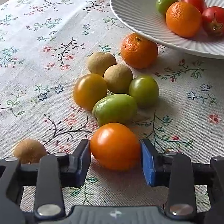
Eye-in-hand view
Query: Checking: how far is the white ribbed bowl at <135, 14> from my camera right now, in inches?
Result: The white ribbed bowl at <135, 14> sits about 9.3 in away.
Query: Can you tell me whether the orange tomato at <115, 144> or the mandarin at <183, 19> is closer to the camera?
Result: The orange tomato is closer to the camera.
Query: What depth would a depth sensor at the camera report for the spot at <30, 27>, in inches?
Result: Its depth is about 11.5 in.
